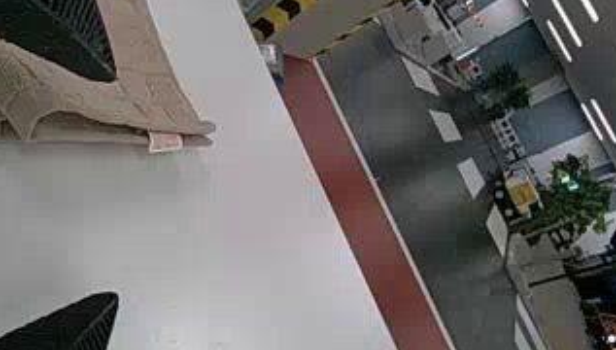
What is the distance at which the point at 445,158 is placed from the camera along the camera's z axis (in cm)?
615.5

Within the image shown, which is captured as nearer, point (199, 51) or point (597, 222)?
point (199, 51)

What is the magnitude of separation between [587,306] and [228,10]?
13.262 metres

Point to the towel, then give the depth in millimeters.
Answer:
[148,74], 326 millimeters

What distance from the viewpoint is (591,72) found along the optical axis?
30.004 ft

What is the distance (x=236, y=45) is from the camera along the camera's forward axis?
0.503m

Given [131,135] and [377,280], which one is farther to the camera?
[377,280]

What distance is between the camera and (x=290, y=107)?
2.562m

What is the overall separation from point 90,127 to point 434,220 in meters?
4.176

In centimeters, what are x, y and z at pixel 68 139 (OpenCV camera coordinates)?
(-13.4, -2.0, 22.9)

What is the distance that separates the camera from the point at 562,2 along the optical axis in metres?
8.372

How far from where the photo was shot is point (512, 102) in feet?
41.896

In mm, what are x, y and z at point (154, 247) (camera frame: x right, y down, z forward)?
(-103, 49, 277)

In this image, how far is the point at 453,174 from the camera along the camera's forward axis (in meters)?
6.122

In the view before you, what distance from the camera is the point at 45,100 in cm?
20.5

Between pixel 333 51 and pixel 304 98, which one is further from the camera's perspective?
pixel 333 51

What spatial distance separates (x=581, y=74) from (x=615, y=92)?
195.3cm

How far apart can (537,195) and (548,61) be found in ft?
18.817
